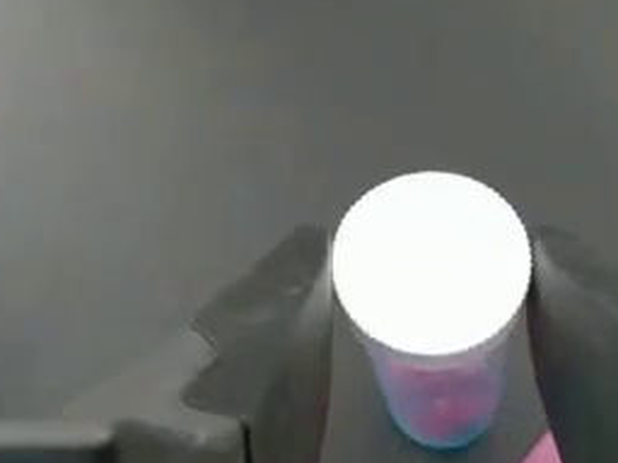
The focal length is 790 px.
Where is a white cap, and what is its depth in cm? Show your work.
Location: (430, 247)
Endpoints: (430, 172), (430, 355)
Size in pixels = 355 − 172 = 183 px
True size ≈ 2.5 cm
Distance = focal length × true size ÷ size in pixels = 790 × 2.5 ÷ 183 = 10.8 cm
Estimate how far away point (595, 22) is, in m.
0.205
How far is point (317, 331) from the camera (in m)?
0.087
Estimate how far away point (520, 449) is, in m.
0.148
